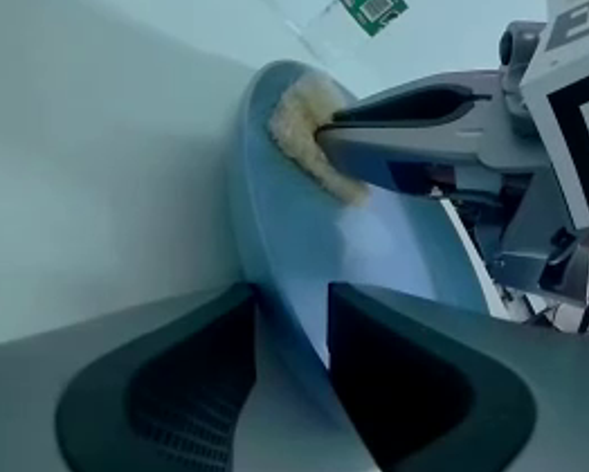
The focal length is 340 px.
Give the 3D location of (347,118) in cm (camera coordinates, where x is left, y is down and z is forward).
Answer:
(-3.3, -7.2, 19.9)

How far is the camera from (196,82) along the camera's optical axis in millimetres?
174

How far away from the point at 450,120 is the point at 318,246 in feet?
0.312

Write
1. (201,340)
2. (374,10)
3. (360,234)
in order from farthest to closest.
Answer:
(374,10) > (360,234) > (201,340)

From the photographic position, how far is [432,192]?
0.165m

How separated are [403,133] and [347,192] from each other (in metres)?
0.064

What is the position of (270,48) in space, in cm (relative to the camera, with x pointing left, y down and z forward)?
(2.2, -16.8, 27.3)

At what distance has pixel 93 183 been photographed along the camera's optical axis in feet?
0.354

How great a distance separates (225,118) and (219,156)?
32 millimetres

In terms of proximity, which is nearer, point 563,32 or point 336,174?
point 563,32

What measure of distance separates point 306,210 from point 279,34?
219mm

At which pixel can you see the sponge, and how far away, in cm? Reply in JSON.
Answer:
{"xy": [297, 122], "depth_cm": 18.8}

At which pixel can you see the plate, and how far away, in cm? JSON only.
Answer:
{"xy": [399, 252], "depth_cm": 23.8}

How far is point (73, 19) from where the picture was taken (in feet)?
0.386

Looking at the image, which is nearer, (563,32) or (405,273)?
(563,32)

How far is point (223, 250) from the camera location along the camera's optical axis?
0.478 ft

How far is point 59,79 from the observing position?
107mm

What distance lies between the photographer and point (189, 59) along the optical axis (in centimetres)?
17.7

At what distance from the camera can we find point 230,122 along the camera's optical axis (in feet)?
0.607
